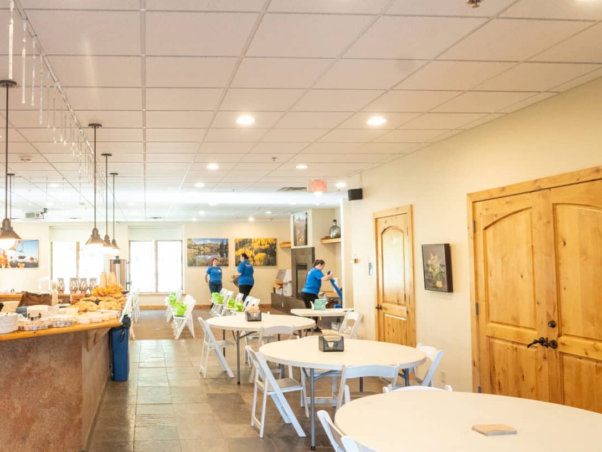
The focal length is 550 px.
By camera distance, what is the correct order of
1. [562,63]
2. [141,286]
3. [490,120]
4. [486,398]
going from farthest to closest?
[141,286]
[490,120]
[562,63]
[486,398]

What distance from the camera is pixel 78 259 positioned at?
17.1 meters

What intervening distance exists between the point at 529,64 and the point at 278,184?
247 inches

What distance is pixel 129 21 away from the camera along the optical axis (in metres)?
2.98

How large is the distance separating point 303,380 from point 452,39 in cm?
342

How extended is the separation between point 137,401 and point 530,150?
485 centimetres

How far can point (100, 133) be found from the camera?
5.52m

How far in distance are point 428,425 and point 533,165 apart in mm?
3109

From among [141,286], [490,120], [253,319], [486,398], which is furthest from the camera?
[141,286]

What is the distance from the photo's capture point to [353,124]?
5660mm

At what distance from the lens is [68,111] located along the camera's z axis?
15.3ft

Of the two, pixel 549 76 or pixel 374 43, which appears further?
pixel 549 76

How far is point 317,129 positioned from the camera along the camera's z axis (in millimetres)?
5815

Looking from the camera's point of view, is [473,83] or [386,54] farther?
[473,83]

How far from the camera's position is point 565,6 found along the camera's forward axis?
125 inches

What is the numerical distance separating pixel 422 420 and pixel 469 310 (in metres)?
3.31

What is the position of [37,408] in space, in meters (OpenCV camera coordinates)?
(-1.90, 1.32, 3.72)

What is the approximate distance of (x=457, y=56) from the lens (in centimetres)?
385

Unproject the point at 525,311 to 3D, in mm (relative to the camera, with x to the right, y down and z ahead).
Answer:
(1990, 772, 5217)

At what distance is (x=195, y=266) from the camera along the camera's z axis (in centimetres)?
1774

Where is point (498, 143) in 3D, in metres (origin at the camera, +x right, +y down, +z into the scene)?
(1.88, -0.80, 5.60)

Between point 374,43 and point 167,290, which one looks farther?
point 167,290

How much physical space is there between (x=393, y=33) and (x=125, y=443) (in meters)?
3.95
